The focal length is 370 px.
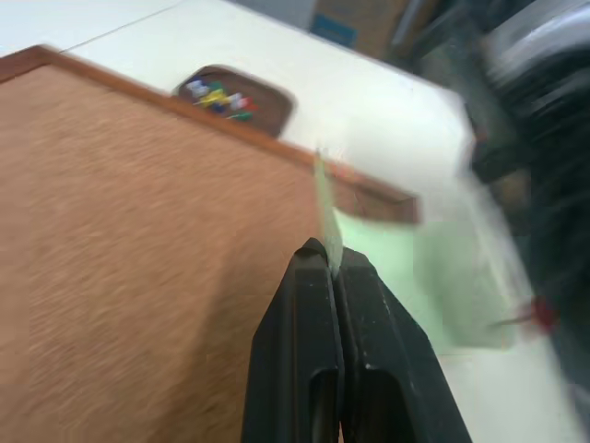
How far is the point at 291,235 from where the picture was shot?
0.204 metres

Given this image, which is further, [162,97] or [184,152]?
[162,97]

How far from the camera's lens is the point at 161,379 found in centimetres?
13.1

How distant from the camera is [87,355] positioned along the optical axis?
0.129 meters

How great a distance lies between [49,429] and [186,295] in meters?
0.064

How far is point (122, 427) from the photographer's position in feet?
0.383

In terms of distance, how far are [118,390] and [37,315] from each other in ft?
0.142

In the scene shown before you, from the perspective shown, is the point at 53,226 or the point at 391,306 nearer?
the point at 391,306

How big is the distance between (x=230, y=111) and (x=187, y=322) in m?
0.189

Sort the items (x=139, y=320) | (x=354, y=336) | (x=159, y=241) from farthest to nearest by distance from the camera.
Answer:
(x=159, y=241), (x=139, y=320), (x=354, y=336)

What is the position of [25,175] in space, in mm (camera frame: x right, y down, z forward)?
(-134, -24, 178)

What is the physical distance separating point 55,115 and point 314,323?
22.9 centimetres

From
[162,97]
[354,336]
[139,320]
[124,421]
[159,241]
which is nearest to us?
[354,336]

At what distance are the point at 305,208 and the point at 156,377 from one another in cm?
12.8

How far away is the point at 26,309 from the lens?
5.25 inches

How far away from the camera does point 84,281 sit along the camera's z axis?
148 millimetres

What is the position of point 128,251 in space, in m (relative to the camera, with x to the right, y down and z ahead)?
(-0.076, 0.013, 0.165)

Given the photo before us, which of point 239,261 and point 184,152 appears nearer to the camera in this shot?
point 239,261

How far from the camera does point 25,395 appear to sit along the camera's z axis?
11.5 cm

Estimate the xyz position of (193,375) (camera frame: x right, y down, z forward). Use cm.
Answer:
(-3.8, 5.7, 13.5)

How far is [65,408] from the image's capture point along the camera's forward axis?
11.6 centimetres

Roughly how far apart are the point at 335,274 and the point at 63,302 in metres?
0.119

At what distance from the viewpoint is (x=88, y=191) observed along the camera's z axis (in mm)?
183
